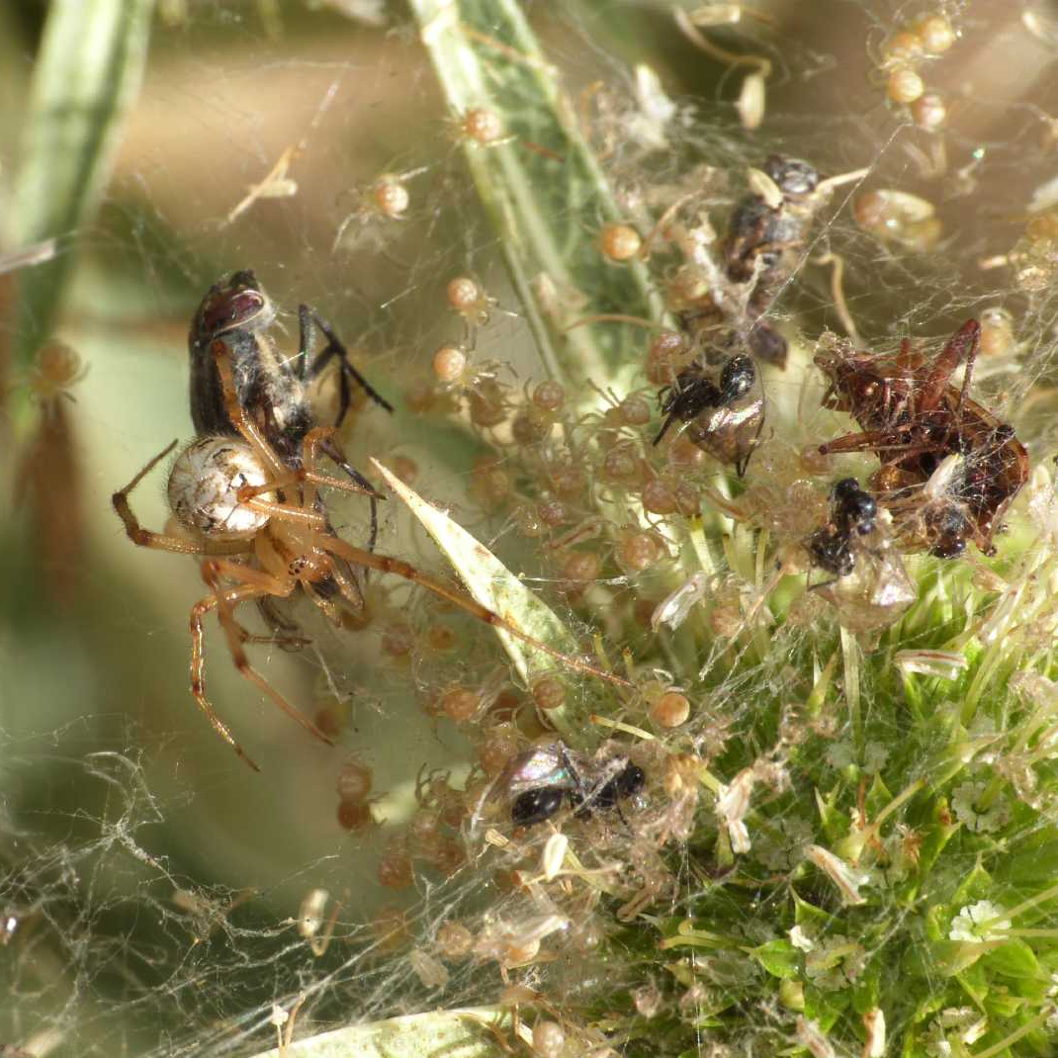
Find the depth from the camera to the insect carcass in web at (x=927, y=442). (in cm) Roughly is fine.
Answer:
It's about 4 centimetres away.
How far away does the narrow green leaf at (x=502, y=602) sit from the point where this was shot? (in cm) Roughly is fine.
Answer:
Looks like 4 centimetres.
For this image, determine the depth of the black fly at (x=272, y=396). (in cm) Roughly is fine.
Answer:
Maybe 4 centimetres.
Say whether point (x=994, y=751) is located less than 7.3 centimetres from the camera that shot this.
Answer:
yes
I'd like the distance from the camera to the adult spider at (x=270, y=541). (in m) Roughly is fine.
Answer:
It's about 0.04 metres away.
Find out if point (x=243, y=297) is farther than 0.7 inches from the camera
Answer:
yes
